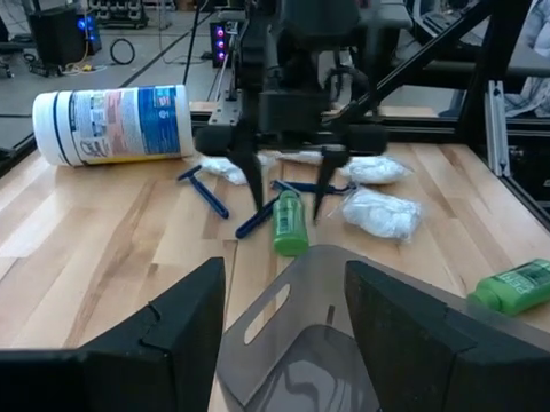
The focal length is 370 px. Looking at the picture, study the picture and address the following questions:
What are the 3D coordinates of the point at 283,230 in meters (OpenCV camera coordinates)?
(0.008, 0.026, 0.395)

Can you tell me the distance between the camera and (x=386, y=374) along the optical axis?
0.082m

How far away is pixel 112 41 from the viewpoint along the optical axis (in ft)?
14.892

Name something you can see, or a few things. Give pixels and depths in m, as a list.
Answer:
- green bottle (288, 223): 0.403 m

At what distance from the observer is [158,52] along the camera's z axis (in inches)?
170.38

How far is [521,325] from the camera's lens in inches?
9.37

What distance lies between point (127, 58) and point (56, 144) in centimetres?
420.0

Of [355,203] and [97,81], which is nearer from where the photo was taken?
[355,203]

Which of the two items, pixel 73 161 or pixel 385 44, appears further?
pixel 385 44

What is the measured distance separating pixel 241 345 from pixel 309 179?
13.03 inches

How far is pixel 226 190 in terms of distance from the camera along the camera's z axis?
0.501 meters

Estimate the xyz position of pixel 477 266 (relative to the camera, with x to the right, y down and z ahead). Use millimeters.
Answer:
(210, 63, 397)

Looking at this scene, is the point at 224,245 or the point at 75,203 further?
the point at 75,203

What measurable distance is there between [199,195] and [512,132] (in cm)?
53.6

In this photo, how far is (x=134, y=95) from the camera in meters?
0.508

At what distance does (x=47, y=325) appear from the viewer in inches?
12.12

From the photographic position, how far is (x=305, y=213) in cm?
43.1

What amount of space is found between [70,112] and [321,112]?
1.180ft
